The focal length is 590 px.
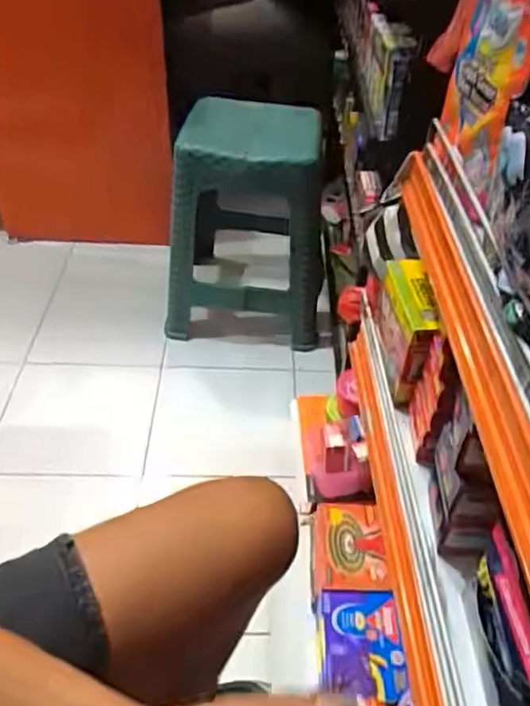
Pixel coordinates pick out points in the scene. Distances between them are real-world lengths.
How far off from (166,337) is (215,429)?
0.866 ft

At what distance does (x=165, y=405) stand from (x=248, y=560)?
825 mm

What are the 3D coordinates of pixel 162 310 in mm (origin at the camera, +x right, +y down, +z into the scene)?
(-250, -104, 1495)

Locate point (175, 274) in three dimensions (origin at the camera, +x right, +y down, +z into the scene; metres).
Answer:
(-0.205, -0.183, 1.406)

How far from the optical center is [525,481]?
337 millimetres

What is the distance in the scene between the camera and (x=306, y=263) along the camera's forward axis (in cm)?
184.9

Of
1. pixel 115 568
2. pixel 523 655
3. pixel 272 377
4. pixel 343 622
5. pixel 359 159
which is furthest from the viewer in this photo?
pixel 272 377

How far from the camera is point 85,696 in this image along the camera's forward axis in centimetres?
33.7

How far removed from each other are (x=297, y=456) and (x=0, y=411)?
64.0 centimetres

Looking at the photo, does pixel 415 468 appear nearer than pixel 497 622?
No

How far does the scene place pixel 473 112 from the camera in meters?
0.447

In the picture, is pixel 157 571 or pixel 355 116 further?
pixel 355 116

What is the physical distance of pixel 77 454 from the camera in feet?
4.151

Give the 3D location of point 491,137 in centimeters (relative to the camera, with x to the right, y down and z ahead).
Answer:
(16.2, -15.4, 41.9)

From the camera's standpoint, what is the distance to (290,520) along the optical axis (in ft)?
1.731

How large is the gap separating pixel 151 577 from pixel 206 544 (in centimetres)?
5.2

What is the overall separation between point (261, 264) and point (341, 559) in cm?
103.1

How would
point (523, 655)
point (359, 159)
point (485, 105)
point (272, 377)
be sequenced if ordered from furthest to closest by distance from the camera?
point (272, 377) > point (359, 159) > point (485, 105) > point (523, 655)

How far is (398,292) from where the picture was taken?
1.877 ft

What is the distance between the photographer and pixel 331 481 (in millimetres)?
998

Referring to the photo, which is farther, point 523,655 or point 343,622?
point 343,622

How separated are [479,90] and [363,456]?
0.625 metres

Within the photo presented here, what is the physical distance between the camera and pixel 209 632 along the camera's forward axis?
50.7 centimetres
